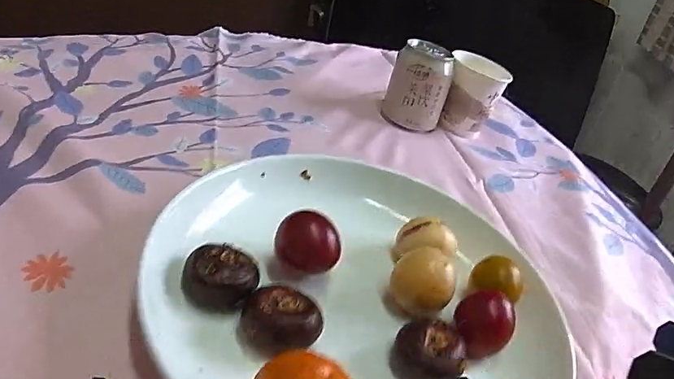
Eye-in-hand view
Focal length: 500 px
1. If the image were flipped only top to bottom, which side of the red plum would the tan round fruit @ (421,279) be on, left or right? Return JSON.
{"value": "right"}
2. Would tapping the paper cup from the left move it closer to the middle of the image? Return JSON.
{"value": "no"}
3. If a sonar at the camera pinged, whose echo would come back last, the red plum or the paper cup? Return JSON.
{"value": "the paper cup"}
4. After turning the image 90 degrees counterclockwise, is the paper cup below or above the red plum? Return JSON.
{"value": "above"}
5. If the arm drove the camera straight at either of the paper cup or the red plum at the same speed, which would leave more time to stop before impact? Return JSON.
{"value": "the paper cup"}
